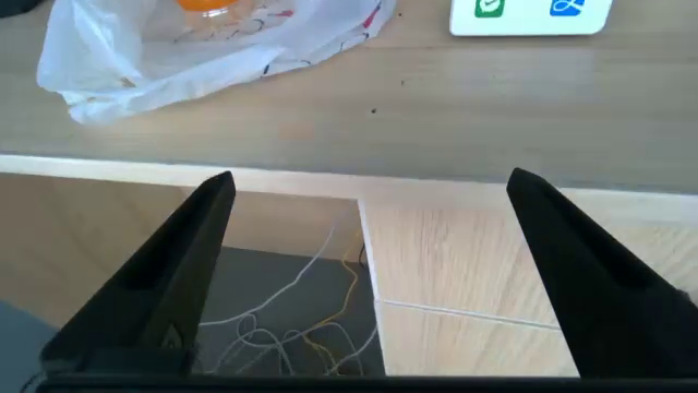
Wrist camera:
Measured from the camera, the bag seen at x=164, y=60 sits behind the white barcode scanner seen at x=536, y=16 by 5.3 cm.
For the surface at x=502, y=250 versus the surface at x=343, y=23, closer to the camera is the surface at x=502, y=250.
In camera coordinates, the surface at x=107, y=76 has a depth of 25.0 cm.
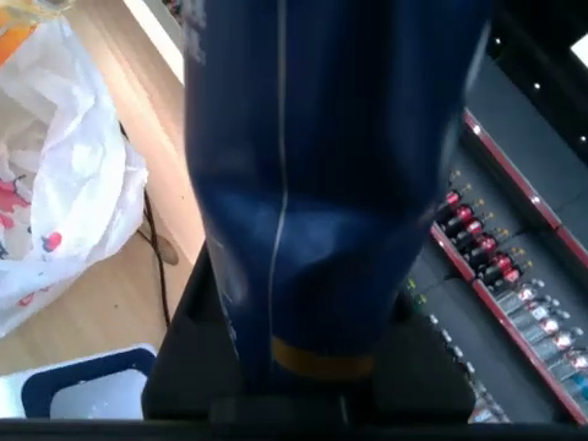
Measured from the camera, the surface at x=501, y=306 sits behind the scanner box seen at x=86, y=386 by 140.4 cm.
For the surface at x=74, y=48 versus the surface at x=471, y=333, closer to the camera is the surface at x=74, y=48.
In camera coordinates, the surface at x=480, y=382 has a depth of 168.1 cm.
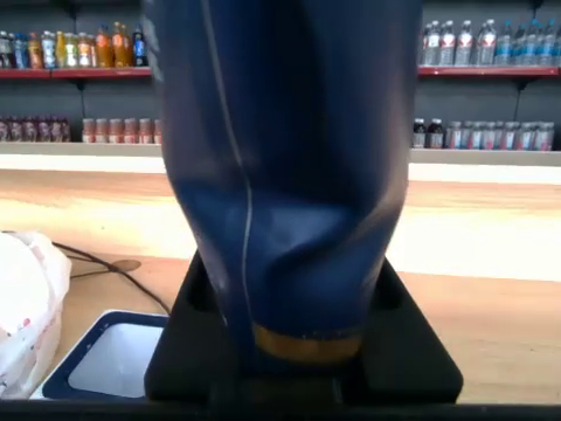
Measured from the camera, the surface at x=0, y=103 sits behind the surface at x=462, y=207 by 119.0 cm.
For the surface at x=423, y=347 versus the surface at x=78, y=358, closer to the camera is the surface at x=423, y=347.
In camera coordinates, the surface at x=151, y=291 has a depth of 49.6 cm.
